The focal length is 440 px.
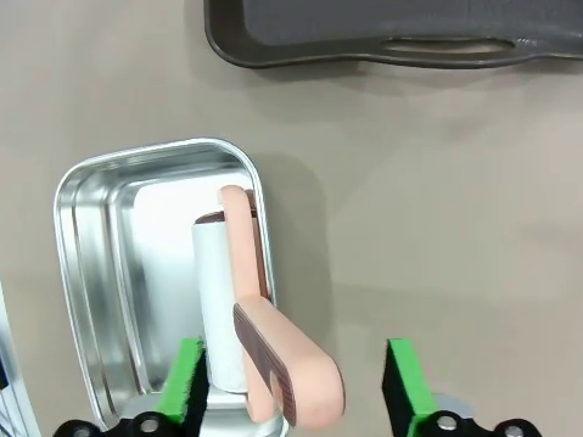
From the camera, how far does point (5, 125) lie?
30.2cm

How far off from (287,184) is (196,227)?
0.067 metres

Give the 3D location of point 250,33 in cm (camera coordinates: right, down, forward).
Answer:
(-2.7, -11.9, 26.7)

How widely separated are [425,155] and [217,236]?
0.442 feet

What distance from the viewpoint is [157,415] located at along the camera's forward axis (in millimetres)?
96

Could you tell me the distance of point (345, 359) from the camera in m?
0.278

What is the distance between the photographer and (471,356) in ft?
0.872

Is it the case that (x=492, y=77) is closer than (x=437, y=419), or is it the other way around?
(x=437, y=419)

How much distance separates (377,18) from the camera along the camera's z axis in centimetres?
25.7

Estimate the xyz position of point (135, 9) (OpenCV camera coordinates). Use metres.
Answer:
(-0.113, -0.153, 0.282)

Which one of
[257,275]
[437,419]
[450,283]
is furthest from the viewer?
[450,283]

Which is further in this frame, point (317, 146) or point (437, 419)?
point (317, 146)

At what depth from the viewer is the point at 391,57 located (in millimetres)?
232

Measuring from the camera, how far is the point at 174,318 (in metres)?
0.291

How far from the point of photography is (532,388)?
261 millimetres

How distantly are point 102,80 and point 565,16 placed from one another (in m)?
0.326

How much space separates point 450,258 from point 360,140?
93mm

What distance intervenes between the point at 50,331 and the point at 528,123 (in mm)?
380

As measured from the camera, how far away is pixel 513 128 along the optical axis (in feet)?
0.832

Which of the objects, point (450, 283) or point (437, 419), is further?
point (450, 283)

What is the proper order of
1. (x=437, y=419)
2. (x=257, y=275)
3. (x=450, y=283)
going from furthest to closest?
(x=450, y=283)
(x=257, y=275)
(x=437, y=419)

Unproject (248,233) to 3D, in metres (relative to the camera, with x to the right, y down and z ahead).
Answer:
(-0.021, 0.007, 0.221)

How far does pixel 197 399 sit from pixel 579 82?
11.56 inches
